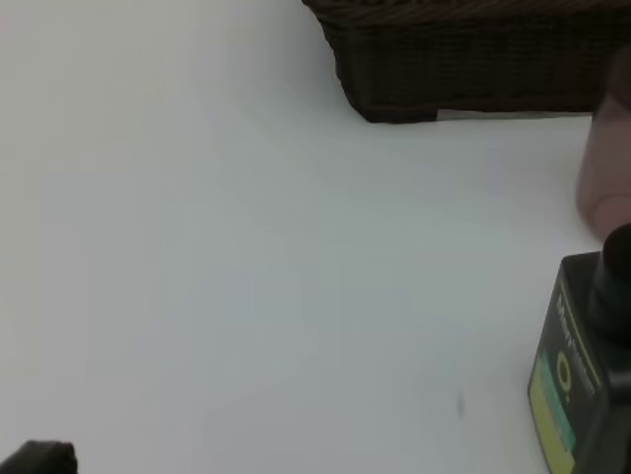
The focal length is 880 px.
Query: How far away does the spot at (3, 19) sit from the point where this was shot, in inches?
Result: roughly 24.7 inches
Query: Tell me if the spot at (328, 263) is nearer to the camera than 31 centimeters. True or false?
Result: false
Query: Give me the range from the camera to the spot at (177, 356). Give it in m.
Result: roughly 0.440 meters
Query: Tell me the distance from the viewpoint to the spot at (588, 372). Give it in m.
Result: roughly 0.328 meters
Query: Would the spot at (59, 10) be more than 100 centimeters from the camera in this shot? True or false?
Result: false
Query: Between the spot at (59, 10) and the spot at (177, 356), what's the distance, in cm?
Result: roughly 31.2 centimeters
